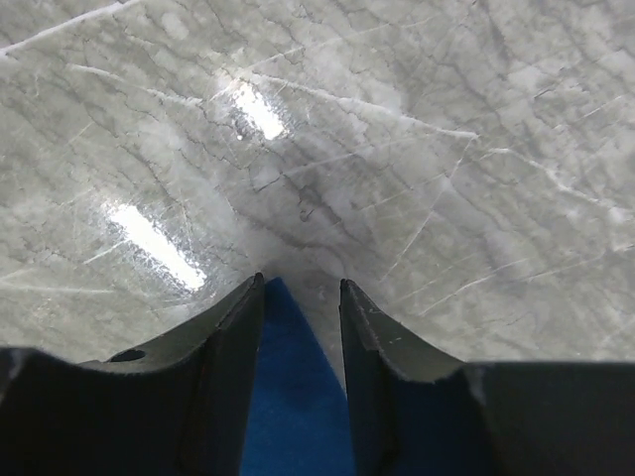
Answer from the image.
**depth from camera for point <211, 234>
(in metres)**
0.150 m

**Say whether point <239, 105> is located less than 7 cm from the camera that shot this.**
No

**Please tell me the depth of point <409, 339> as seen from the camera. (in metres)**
0.087 m

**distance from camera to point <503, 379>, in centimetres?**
3.2 cm

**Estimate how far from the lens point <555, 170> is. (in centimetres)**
15.6 cm

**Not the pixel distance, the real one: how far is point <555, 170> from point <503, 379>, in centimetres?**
15.4 cm

